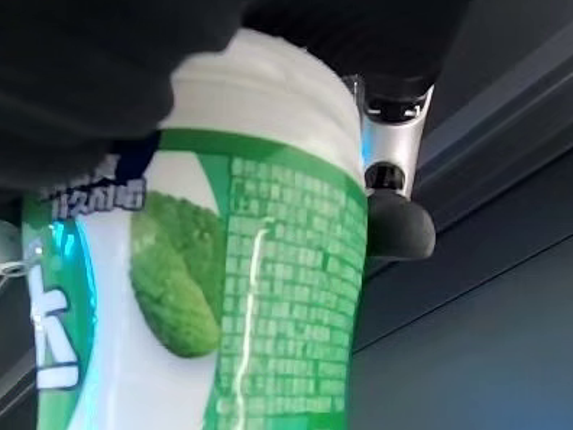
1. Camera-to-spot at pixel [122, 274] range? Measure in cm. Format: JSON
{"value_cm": 5.9}
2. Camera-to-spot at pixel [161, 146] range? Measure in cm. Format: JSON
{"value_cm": 6.2}
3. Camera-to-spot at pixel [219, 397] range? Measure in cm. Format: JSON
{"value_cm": 5.7}
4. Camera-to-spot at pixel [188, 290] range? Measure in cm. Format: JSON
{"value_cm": 5.9}
